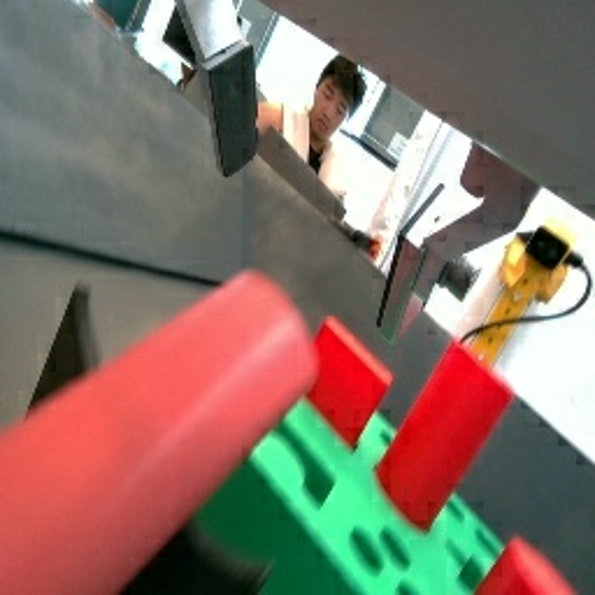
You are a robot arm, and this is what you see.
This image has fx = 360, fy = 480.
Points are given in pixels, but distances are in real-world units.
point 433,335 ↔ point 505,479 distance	6 inches
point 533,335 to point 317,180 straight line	25 inches
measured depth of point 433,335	20 inches
